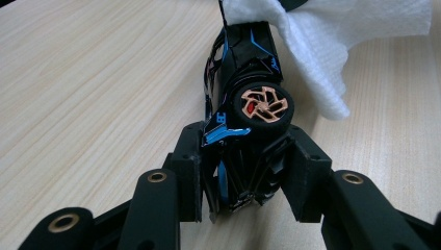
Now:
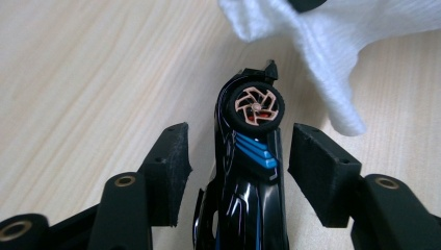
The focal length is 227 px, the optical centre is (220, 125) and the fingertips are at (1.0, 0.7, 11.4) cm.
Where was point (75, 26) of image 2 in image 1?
[104, 29]
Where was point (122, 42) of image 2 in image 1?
[141, 39]
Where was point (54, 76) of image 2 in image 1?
[78, 61]
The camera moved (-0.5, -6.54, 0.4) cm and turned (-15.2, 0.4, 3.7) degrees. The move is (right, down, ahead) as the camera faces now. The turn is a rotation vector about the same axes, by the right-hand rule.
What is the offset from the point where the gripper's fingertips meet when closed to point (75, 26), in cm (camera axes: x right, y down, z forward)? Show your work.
Match in image 1: (104, 29)
Lens distortion: small
Corrected for the turn = (104, 29) rotated by (15.2, -0.4, -3.7) degrees = (73, -44)
Parallax in y = -44 - 26 = -70 px
Pixels from centre = -44 - 125 = -169 px
Depth = (focal length * move down - pixels from centre * move ahead) / parallax = (227 * (-6.54) - (-169) * 0.4) / (-70) = (-1484.58 - (-67.6)) / (-70) = -1416.98 / (-70) = 20.2 cm
Right of the camera ~ -13.1 cm
Down from the camera ~ -8.8 cm
From the fingertips = (right, down, depth) - fingertips = (-13.1, -8.8, 20.2) - (1.0, 0.7, 11.4) = (-14.1, -9.5, 8.8) cm
Would the fingertips close on that exact spot? no
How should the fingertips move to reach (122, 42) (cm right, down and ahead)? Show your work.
Match in image 1: (141, 39)
Lens distortion: small
Corrected for the turn = (141, 39) rotated by (15.2, -0.4, -3.7) degrees = (119, -33)
Parallax in y = -33 - 42 = -75 px
Pixels from centre = -33 - 125 = -158 px
Depth = (focal length * move down - pixels from centre * move ahead) / parallax = (227 * (-6.54) - (-158) * 0.4) / (-75) = (-1484.58 - (-63.2)) / (-75) = -1421.38 / (-75) = 19.0 cm
Right of the camera ~ -8.3 cm
Down from the camera ~ -7.0 cm
From the fingertips = (right, down, depth) - fingertips = (-8.3, -7.0, 19.0) - (1.0, 0.7, 11.4) = (-9.3, -7.7, 7.6) cm
Would the fingertips close on that exact spot? no
